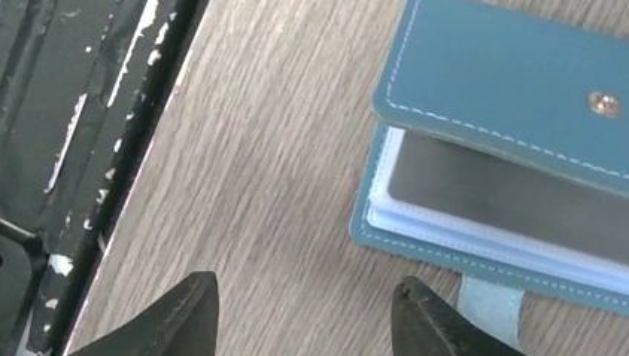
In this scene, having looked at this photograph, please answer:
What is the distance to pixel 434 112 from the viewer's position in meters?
0.139

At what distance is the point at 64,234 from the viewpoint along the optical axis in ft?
0.767

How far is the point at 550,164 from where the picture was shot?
0.448 feet

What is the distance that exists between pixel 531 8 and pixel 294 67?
7.6 centimetres

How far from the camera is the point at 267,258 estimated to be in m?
0.225

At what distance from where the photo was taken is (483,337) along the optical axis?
10.1 centimetres

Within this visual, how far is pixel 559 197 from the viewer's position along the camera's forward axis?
0.196m

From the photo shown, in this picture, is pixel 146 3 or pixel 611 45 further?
pixel 146 3

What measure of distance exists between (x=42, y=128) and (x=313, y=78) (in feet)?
0.322

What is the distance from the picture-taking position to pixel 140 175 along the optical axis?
227 mm

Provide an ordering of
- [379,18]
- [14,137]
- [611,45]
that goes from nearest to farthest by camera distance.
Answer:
1. [611,45]
2. [379,18]
3. [14,137]

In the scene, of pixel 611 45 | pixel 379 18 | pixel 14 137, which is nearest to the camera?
pixel 611 45

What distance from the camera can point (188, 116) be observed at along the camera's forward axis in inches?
8.72

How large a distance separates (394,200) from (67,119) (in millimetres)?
117

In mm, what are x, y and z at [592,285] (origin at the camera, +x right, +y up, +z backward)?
(87, -34, -201)

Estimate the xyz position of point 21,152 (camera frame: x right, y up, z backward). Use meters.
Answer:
(-0.105, 0.009, -0.230)

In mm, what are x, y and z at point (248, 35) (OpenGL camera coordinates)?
(-22, 47, -214)

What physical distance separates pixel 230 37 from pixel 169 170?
5.0cm

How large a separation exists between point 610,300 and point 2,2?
0.224m

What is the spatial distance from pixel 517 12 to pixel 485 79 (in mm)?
52

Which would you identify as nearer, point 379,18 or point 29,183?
point 379,18

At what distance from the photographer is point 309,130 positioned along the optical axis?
217 millimetres
